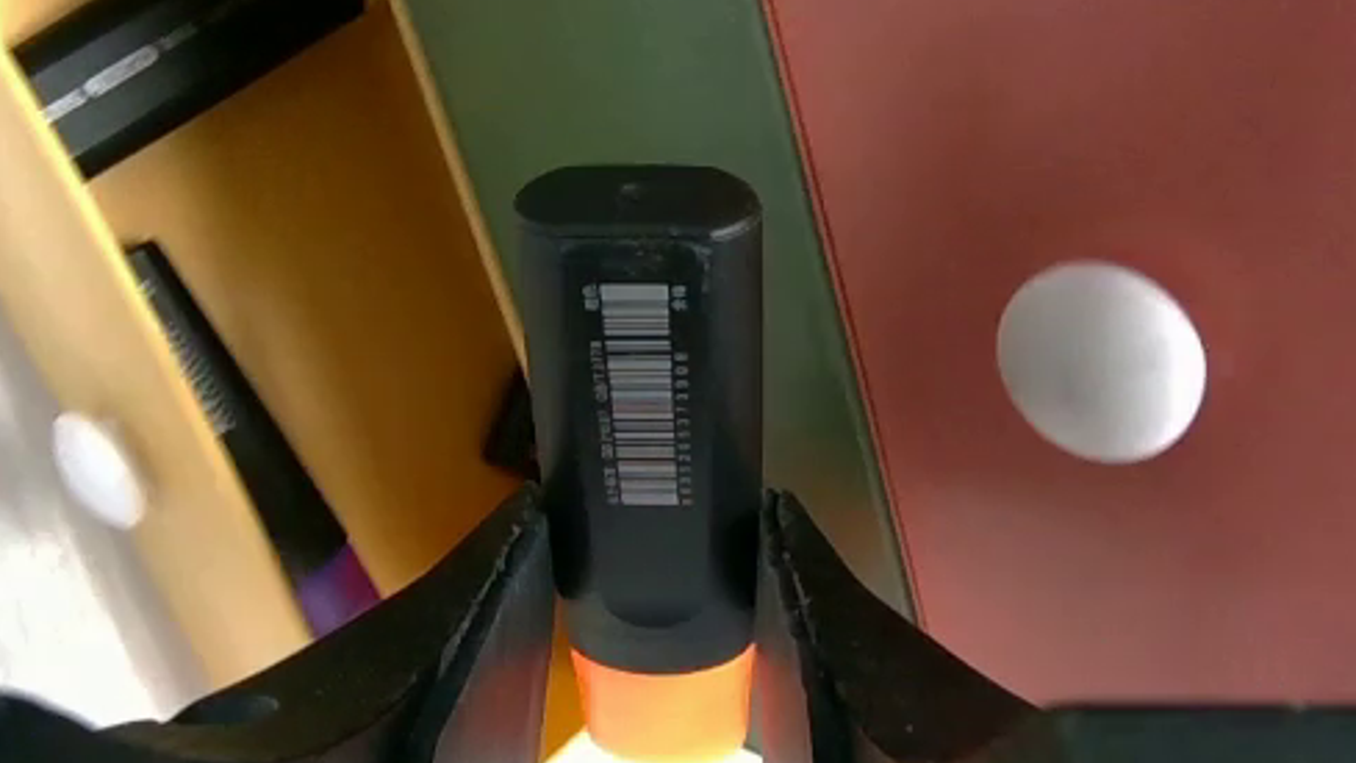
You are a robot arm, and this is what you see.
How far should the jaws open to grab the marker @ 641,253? 0.025 m
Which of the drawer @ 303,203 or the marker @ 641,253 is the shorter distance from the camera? the marker
